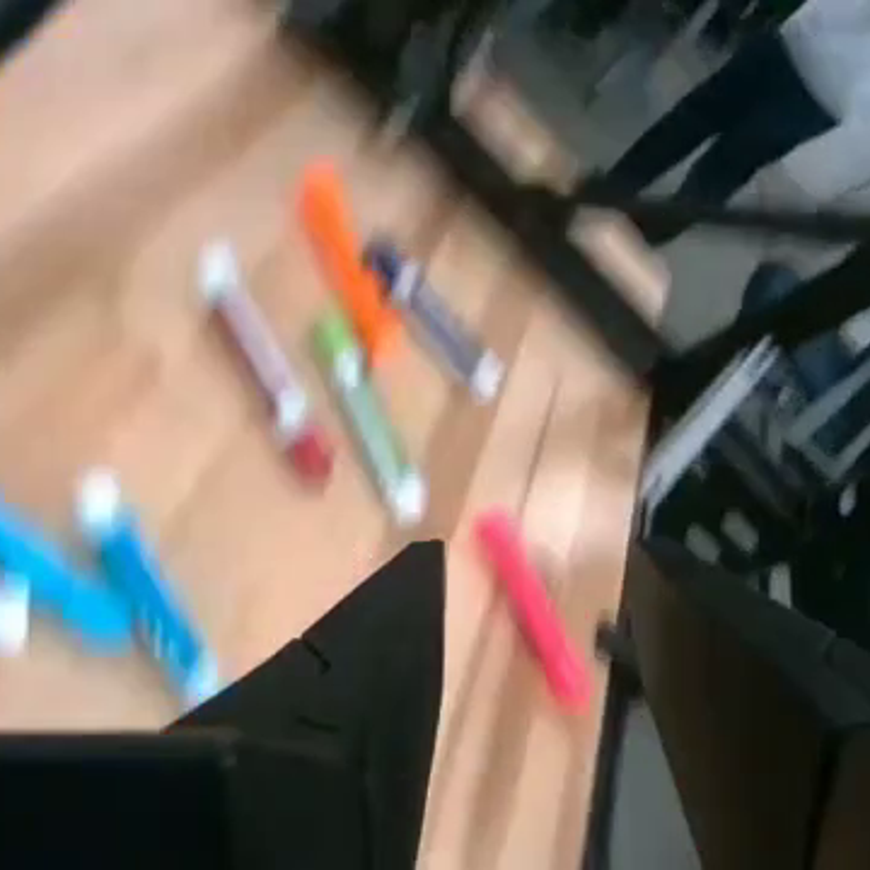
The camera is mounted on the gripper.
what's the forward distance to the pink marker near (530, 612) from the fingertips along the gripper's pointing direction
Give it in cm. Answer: That'd be 28.8 cm.
